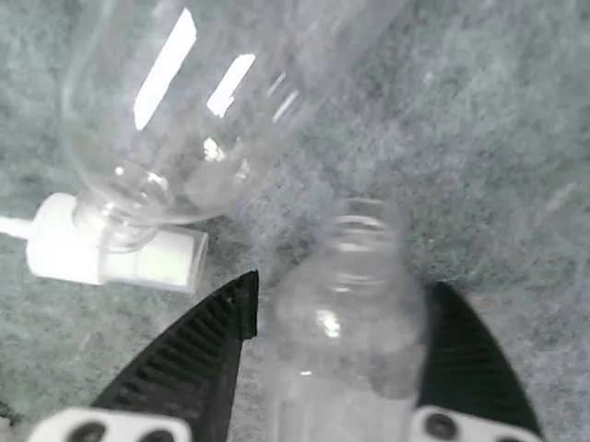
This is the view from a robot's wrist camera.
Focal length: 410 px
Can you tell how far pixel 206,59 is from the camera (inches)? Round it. 4 inches
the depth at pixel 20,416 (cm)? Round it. 17 centimeters
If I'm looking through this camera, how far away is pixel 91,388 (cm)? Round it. 16 centimeters
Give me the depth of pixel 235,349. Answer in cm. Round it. 11 centimeters
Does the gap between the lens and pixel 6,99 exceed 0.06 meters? Yes
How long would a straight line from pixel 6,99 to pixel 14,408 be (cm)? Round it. 13 centimeters
